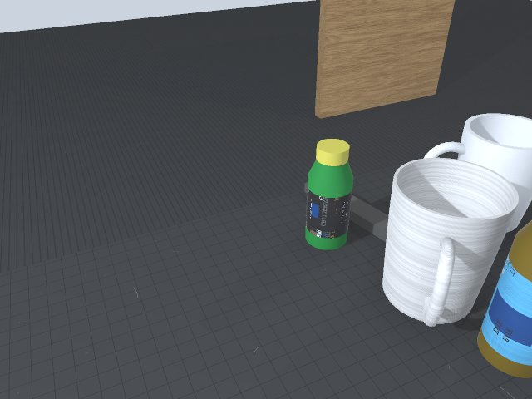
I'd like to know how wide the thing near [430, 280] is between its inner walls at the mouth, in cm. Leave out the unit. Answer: 8.5
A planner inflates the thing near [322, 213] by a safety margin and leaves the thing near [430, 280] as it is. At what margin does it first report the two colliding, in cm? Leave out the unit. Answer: 4.8
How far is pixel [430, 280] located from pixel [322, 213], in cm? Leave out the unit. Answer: 12.1
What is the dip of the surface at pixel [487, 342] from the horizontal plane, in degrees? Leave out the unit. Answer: 89
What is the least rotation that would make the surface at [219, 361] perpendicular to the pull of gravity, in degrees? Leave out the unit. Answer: 0
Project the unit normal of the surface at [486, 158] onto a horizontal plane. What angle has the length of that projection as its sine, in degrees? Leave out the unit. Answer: 88
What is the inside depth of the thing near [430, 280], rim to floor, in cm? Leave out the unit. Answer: 10.7
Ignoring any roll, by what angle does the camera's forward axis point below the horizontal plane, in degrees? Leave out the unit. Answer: 34
